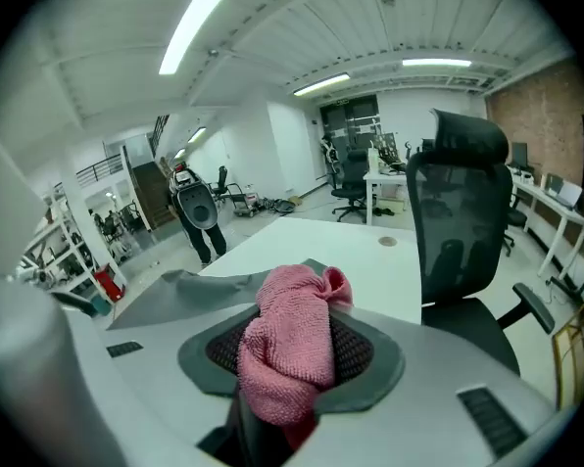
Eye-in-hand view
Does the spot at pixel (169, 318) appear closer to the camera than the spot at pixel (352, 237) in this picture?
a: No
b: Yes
b

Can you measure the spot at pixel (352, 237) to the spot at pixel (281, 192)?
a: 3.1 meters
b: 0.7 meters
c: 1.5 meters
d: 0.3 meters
a

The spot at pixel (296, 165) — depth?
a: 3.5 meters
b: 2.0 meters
a

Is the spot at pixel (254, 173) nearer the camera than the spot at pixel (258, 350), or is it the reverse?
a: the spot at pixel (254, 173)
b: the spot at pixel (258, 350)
b

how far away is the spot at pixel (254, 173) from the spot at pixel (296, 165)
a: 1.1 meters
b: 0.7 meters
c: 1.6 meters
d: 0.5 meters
a

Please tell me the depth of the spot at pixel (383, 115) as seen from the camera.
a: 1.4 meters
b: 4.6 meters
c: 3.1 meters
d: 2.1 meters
c

